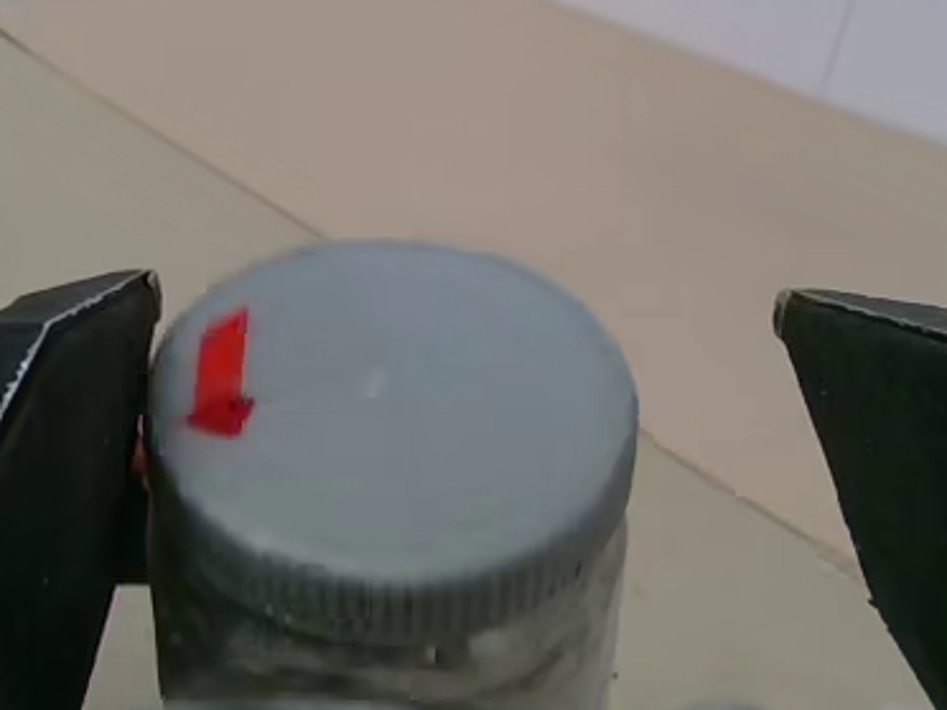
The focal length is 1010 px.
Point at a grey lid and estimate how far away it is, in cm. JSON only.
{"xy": [423, 477], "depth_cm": 7.6}
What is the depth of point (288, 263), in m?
0.098
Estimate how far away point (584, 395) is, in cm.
9.0
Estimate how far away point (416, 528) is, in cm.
7.3
